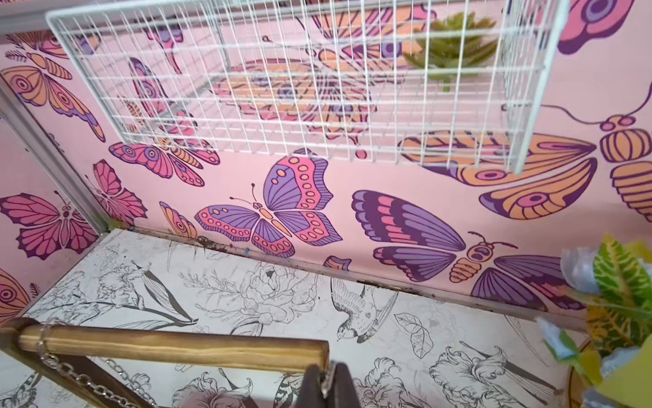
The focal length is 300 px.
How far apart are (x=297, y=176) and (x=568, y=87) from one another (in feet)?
1.057

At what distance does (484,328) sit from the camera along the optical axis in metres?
0.418

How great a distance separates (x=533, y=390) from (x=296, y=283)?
346mm

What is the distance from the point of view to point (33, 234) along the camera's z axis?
622mm

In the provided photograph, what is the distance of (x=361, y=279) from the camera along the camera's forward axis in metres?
0.515

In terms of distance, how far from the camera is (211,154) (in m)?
0.489

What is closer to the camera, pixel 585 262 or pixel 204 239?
pixel 585 262

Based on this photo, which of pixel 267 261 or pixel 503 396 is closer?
pixel 503 396

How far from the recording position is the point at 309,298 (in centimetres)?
49.1

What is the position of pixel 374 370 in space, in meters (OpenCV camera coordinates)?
(0.064, 0.205, 0.401)

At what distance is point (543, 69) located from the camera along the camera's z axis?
0.114m

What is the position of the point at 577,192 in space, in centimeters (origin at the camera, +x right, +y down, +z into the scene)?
(27.1, -1.2, 33.0)

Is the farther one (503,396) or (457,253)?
(457,253)

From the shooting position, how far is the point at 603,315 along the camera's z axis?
0.193m

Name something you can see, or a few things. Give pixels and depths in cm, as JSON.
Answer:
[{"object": "jewelry display stand", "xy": [180, 347], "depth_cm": 19.0}]

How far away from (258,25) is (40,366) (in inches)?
13.58

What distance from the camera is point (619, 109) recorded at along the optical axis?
0.901 ft

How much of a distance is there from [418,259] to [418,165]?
0.520 feet
